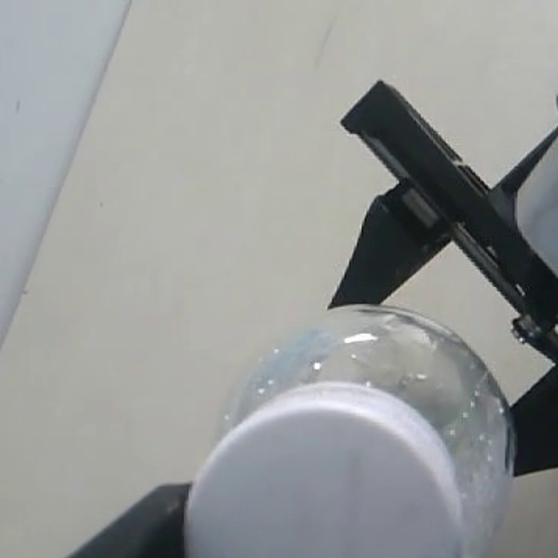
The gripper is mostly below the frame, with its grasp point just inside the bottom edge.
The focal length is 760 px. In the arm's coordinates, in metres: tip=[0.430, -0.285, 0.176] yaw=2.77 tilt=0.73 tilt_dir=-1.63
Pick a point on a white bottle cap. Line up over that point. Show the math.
White bottle cap: pixel (324, 518)
Where the gripper would land: (402, 544)
Gap right in the picture ≈ -0.004 m
Gap up in the picture ≈ 0.003 m
Picture right, in the arm's axes = (cos(yaw), sin(yaw)) = (cos(2.77), sin(2.77)) = (-0.932, 0.363)
Picture up, in the arm's axes = (-sin(yaw), cos(yaw)) = (-0.363, -0.932)
Move = gap right · picture right + gap up · picture up = -0.004 · (-0.932, 0.363) + 0.003 · (-0.363, -0.932) = (0.003, -0.004) m
New position = tip + move = (0.430, -0.285) + (0.003, -0.004) = (0.433, -0.289) m
Distance to move = √(0.003² + (-0.004)²) = 0.005 m
Lined up to begin with (within 0.02 m)? 0.005 < 0.02, so yes
